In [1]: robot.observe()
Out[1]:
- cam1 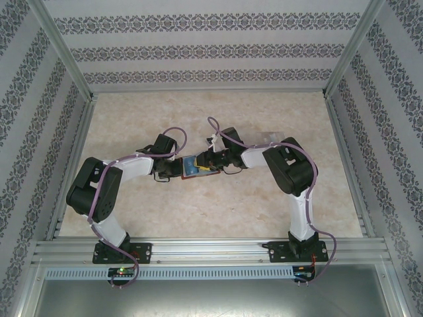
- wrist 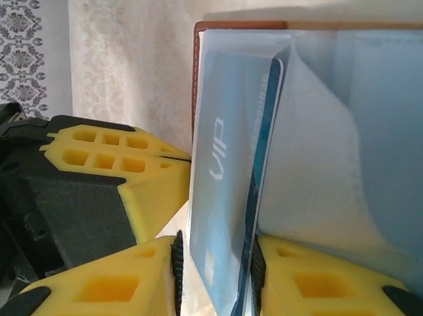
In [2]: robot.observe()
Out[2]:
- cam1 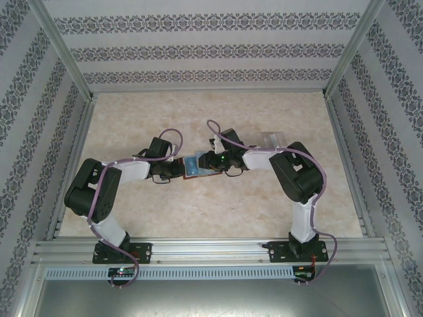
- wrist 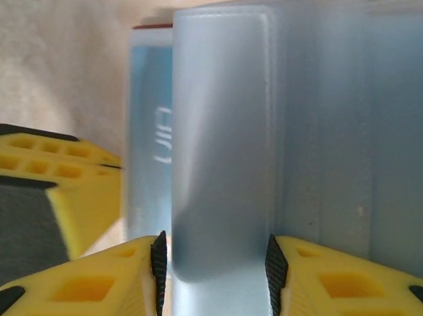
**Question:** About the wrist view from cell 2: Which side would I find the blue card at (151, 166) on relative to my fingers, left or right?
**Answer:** With the gripper as reference, the blue card at (151, 166) sits to the left.

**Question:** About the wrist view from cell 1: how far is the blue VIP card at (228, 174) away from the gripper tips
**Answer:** The blue VIP card at (228, 174) sits 0.024 m from the gripper's fingertips.

